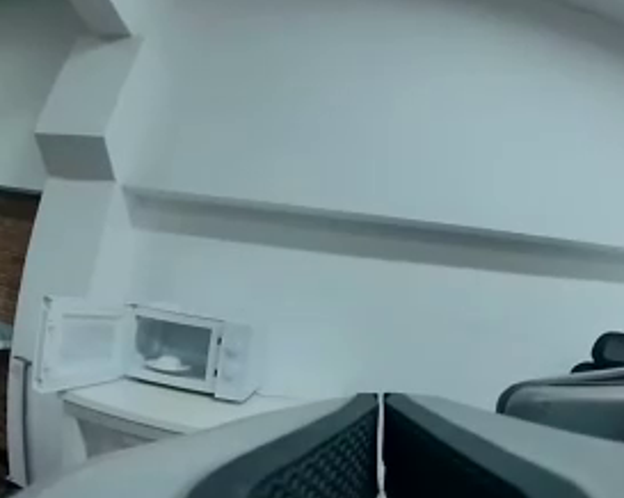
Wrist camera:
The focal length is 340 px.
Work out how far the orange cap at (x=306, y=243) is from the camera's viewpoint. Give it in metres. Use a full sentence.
I'd need a view that shows the orange cap, and this one doesn't.
Taking depth into account, what's the distance between point (x=222, y=293) and the microwave at (x=181, y=350) in metres? Use a full sentence.
The straight-line distance between point (x=222, y=293) and the microwave at (x=181, y=350) is 0.29 m.
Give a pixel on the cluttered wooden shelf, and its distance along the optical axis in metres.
I don't see the cluttered wooden shelf anywhere in the frame.
Let me know the depth of point (x=382, y=247). Give it in metres. Use a full sentence.
Point (x=382, y=247) is at a depth of 1.50 m.
